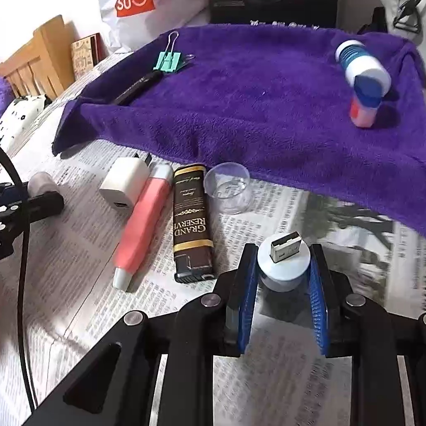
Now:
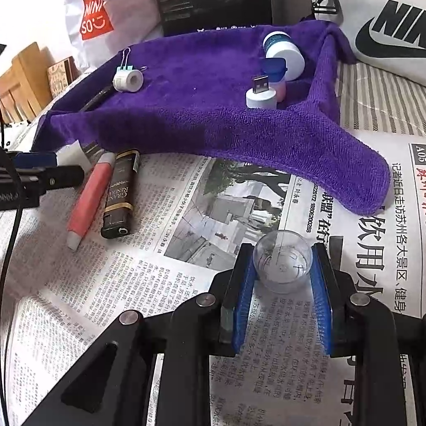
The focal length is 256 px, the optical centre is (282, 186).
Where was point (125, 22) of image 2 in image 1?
[169, 2]
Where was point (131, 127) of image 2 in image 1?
[201, 139]
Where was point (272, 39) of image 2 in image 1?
[351, 50]
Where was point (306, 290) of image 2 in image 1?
hidden
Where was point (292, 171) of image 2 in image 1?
[398, 218]
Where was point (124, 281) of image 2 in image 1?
hidden
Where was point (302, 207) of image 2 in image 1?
[408, 262]
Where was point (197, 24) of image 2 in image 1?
[252, 15]
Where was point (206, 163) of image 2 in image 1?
[298, 197]
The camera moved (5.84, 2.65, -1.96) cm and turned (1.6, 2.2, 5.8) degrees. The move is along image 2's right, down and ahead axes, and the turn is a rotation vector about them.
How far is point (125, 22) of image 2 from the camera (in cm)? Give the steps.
Same point in image 1: (169, 2)
Lens distortion: too large to triangulate
Depth ≈ 31.4 cm
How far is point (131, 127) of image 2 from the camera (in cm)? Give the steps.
Same point in image 1: (201, 139)
Lens distortion: too large to triangulate
Depth ≈ 17.0 cm
